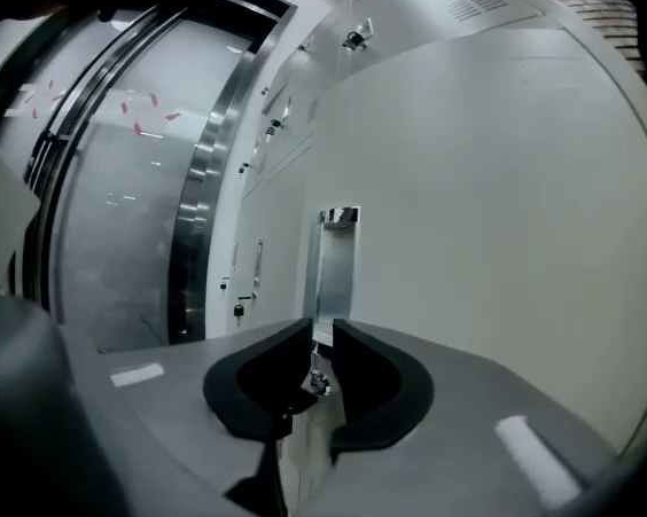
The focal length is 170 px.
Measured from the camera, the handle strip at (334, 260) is 15.9 centimeters away.
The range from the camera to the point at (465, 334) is 7.2 centimeters.
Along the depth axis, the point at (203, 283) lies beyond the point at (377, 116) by 48.7 centimeters.
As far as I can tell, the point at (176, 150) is 63.0 centimeters from the camera.
